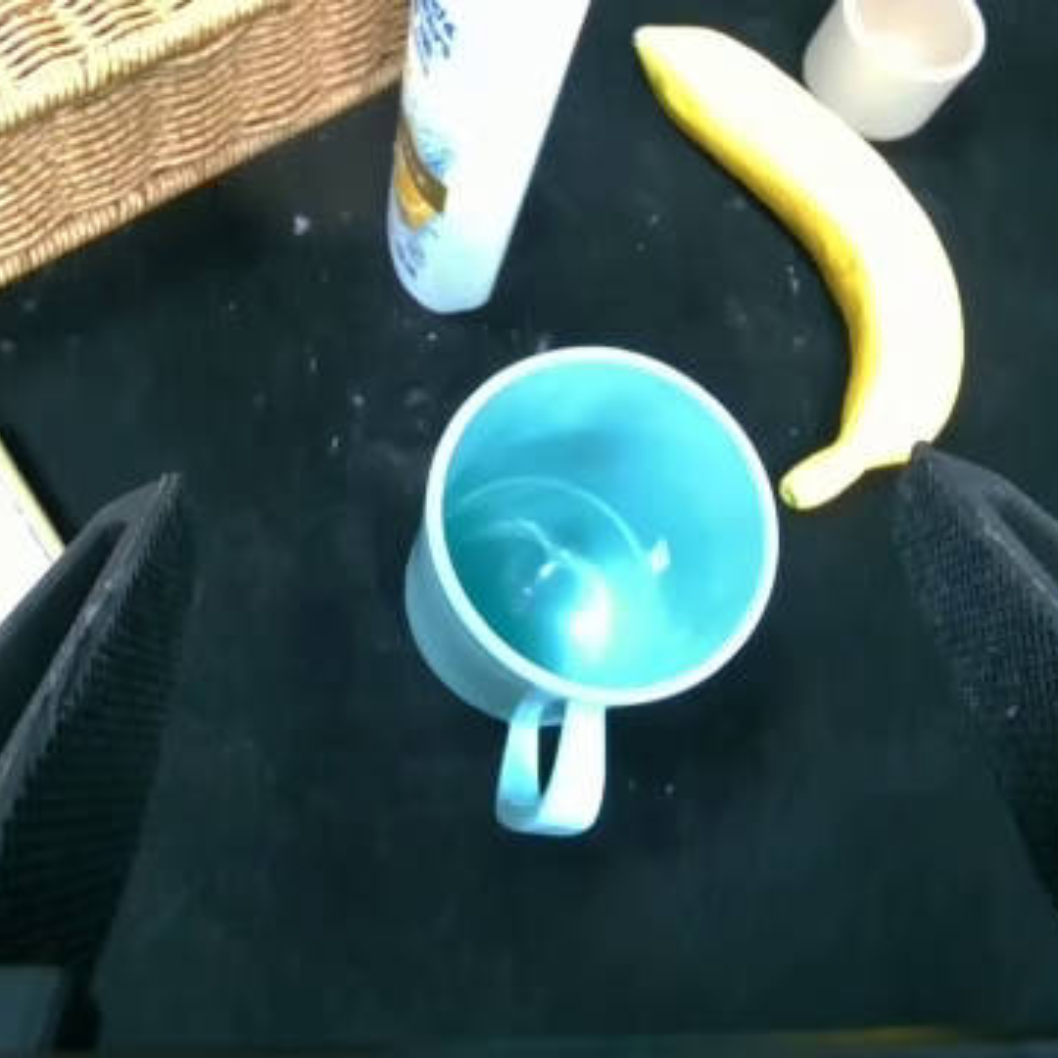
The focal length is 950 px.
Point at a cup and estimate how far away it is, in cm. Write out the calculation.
Location: (894, 48)
Opposite edges: (803, 70), (968, 70)
Span in pixels = 968 - 803 = 165 px
True span ≈ 5.6 cm
Depth = focal length * true span / span in pixels = 950 * 5.6 / 165 = 32.2 cm
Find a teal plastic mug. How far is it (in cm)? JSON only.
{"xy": [589, 586], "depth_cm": 28.5}
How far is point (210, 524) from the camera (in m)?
0.285
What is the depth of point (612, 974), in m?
0.259
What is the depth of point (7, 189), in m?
0.264
